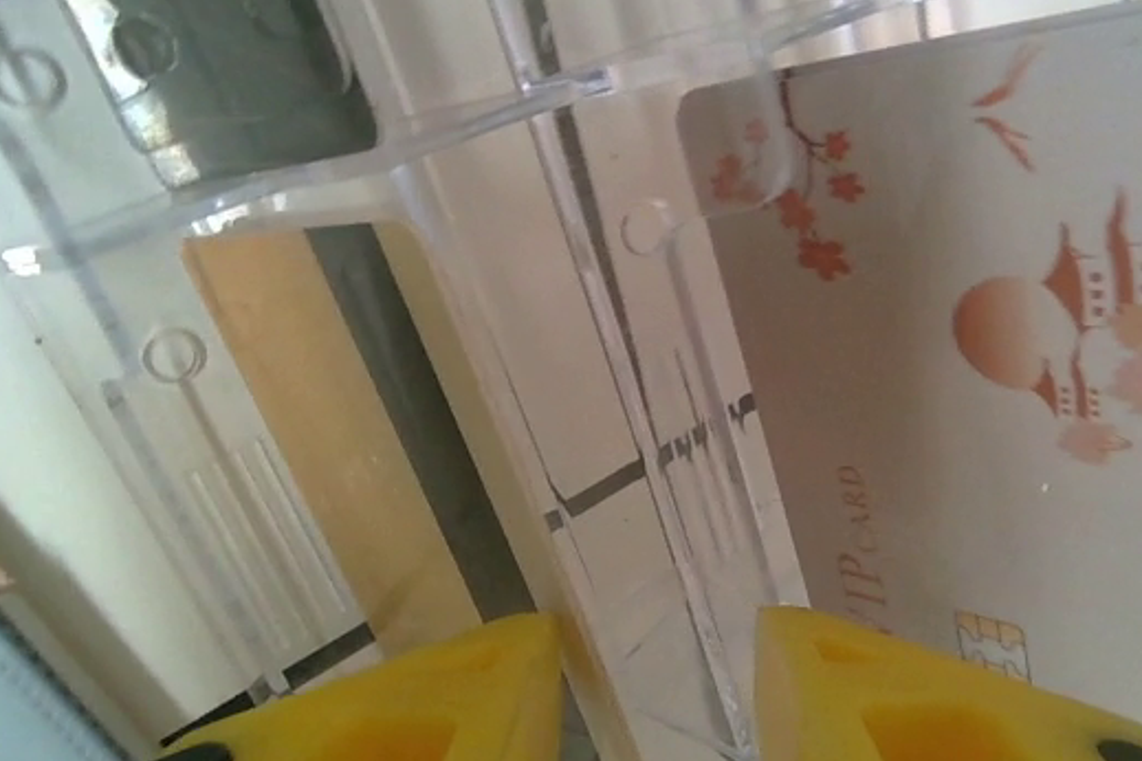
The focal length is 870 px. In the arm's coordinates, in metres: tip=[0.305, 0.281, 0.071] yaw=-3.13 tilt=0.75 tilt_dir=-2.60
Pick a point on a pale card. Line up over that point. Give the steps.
Pale card: at (973, 348)
Going straight down, the gripper lands at: (427, 521)
Offset right in the image ~ 0.028 m
Offset up in the image ~ 0.033 m
Image right, in the arm's axes = (cos(yaw), sin(yaw)) = (cos(-3.13), sin(-3.13)) = (-1.000, -0.012)
Image up, in the arm's axes = (-sin(yaw), cos(yaw)) = (0.012, -1.000)
Move = offset right * image right + offset up * image up = 0.028 * (-1.000, -0.012) + 0.033 * (0.012, -1.000) = (-0.028, -0.033) m
New position = tip + move = (0.305, 0.281) + (-0.028, -0.033) = (0.277, 0.248) m
Length of the move = sqrt((-0.028)**2 + (-0.033)**2) = 0.043 m
Already lined up (within 0.02 m)? 0.043 >= 0.02, so no
